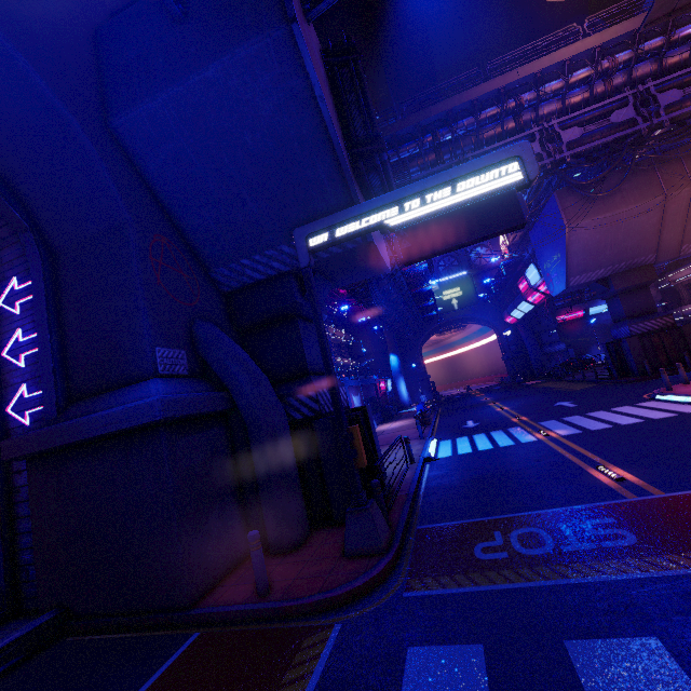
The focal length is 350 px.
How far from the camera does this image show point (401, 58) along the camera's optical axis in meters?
62.2

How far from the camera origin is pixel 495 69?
72188 mm

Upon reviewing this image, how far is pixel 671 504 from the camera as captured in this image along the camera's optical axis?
21.0ft

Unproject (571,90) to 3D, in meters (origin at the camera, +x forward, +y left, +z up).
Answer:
(19.47, -12.75, 14.39)

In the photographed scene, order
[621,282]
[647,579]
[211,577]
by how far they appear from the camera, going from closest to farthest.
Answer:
[647,579] → [211,577] → [621,282]

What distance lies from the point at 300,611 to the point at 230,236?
29.2 ft

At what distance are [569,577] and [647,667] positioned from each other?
5.45ft

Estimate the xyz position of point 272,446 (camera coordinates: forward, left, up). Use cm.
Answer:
(832, 176, -243)

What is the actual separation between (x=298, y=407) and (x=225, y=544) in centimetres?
378

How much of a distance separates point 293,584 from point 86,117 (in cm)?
1074

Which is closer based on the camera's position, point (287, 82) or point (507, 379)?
point (287, 82)

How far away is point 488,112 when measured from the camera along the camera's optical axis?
21156 mm

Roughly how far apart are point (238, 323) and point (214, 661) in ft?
26.7

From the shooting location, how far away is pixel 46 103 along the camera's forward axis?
7172mm

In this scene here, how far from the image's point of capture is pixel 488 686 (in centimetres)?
364

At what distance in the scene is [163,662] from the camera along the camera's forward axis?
532 cm

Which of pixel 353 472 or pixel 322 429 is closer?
pixel 353 472

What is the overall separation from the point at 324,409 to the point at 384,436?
1477 cm

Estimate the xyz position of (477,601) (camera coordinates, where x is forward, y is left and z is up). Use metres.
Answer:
(4.99, -1.91, -3.70)

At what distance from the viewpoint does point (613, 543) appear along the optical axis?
5.62 meters

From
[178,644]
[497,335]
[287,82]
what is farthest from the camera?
[497,335]

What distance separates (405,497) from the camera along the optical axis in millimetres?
9836

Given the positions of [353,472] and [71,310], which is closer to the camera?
[353,472]
